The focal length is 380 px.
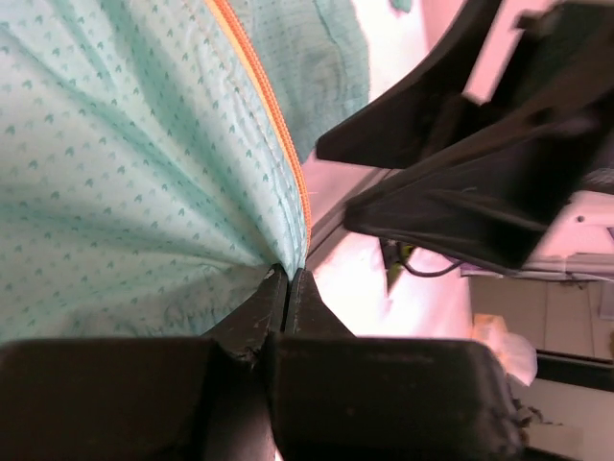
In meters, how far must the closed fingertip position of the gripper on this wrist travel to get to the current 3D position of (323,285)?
0.16

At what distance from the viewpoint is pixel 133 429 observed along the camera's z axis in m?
0.03

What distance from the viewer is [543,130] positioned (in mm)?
123

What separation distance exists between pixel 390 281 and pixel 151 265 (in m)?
0.35

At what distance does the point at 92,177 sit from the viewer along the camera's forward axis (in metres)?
0.11

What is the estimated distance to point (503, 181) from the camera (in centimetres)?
13.5

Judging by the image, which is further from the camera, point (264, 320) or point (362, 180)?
point (362, 180)

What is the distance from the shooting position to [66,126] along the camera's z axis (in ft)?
0.35

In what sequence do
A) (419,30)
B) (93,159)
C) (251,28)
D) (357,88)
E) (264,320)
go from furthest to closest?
(419,30) → (357,88) → (251,28) → (93,159) → (264,320)

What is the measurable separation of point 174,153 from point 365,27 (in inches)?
14.43

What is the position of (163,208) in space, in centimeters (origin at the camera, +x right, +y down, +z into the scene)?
(-5.5, -1.2, 11.9)

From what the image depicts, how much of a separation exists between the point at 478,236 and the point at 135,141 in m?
0.13

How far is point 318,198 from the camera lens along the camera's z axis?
1.021 ft

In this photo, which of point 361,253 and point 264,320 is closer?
point 264,320

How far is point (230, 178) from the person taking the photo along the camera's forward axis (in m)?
0.12

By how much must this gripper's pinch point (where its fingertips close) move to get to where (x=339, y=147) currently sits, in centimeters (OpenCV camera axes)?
(1.3, -6.9, 4.8)

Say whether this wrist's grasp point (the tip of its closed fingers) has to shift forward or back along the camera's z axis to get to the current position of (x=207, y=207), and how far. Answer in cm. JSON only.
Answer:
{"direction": "back", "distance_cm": 2.4}

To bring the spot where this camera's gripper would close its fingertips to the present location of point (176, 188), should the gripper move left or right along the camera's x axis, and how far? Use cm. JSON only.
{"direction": "left", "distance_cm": 4.6}

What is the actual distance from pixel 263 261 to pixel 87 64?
0.290 feet

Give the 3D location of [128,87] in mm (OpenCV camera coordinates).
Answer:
(-69, -54, 121)

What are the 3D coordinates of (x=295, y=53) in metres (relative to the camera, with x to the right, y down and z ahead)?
(-0.025, -0.150, 0.280)

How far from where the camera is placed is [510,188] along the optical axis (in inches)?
5.41

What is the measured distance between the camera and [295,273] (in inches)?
5.07

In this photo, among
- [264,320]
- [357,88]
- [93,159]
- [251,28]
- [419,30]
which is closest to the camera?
[264,320]

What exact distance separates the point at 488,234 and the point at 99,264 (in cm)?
14.3

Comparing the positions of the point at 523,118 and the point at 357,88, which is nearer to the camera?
the point at 523,118
